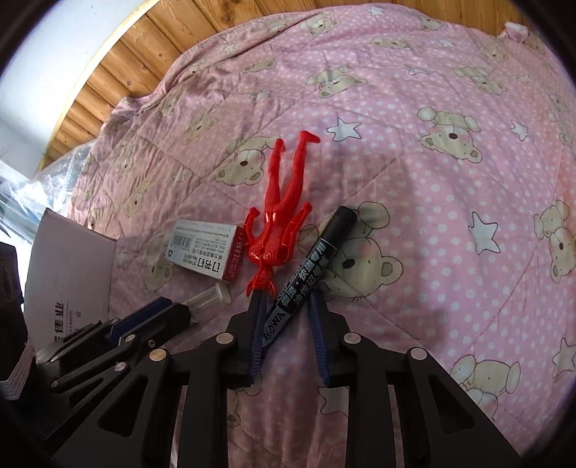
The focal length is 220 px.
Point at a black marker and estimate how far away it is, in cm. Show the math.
Position in the image: (313, 259)
Endpoints: (295, 272), (315, 286)
Size in the image = √((315 − 295)² + (286 − 272)²) = 24 px
Physical size ≈ 1.4 cm
Distance from the camera = focal length × physical size / size in the image = 220 × 1.4 / 24 = 12.8 cm
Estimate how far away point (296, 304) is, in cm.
11.9
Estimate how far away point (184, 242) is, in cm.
15.9
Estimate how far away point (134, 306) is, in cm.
18.5
